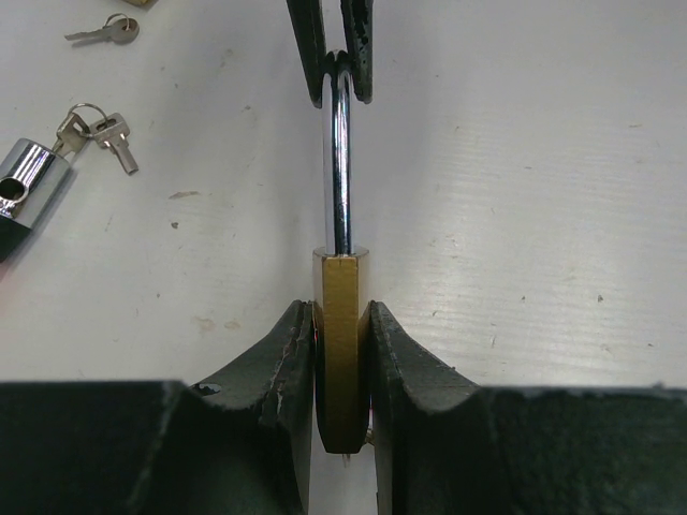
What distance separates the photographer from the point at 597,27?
0.676 ft

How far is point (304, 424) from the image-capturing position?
0.312 ft

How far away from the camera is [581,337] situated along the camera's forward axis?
16.2 centimetres

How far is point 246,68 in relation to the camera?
0.756 feet

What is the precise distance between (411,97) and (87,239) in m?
0.18

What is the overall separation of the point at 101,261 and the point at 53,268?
0.086ft

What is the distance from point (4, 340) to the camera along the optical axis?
7.79 inches

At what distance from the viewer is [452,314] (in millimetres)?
172

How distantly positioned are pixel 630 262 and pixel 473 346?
0.07m

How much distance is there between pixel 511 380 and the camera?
0.16m

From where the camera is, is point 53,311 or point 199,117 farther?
point 199,117

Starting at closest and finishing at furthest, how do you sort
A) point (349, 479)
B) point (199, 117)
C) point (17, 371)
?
point (349, 479) < point (17, 371) < point (199, 117)

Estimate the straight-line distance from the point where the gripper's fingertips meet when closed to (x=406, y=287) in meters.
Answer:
0.04

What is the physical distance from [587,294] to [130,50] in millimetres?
276

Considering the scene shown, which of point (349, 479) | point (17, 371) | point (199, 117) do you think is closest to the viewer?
point (349, 479)

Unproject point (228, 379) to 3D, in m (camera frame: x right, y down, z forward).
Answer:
(-0.022, 0.023, 0.081)

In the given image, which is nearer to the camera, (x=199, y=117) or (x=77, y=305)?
(x=77, y=305)

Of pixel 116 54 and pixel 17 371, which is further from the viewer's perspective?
pixel 116 54

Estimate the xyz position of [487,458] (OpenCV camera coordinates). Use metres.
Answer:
(0.011, 0.016, 0.033)

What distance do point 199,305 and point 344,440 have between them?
0.11 m

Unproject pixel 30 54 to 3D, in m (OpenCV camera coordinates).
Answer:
(-0.195, -0.129, 0.260)

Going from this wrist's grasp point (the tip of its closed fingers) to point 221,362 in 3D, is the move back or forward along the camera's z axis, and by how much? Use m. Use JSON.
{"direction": "forward", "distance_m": 0.030}

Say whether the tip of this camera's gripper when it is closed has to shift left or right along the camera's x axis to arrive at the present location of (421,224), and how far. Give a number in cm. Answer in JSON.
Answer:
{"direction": "right", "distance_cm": 3.4}

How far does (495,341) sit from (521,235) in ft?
0.15

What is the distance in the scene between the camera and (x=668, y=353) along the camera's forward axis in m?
0.16

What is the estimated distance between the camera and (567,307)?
16.6 centimetres

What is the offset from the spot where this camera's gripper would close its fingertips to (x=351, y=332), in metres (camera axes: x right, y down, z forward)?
(0.002, 0.000, -0.043)
